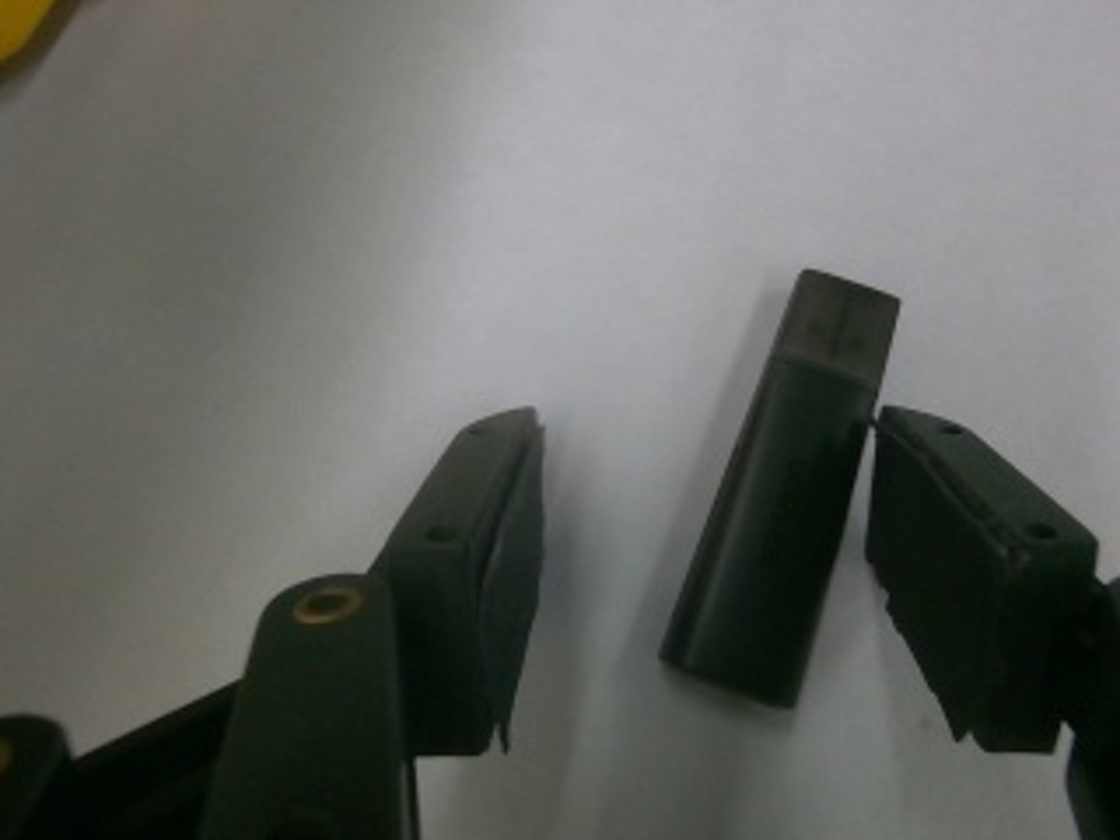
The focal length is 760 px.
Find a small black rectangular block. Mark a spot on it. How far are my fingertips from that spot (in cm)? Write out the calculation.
Where the fingertips would meet: at (698, 470), depth ≈ 11.4 cm
Small black rectangular block: at (785, 509), depth ≈ 10.4 cm
Ahead = object depth − fingertip depth = 10.4 − 11.4 = -1.0 cm
Right of the fingertips ≈ 1.1 cm
Down from the fingertips ≈ 0.5 cm
Distance = √(ahead² + right² + down²) = √((-1.0)² + 1.1² + 0.5²) = 1.6 cm
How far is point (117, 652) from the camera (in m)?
0.10
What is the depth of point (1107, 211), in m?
0.13
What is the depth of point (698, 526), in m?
0.11
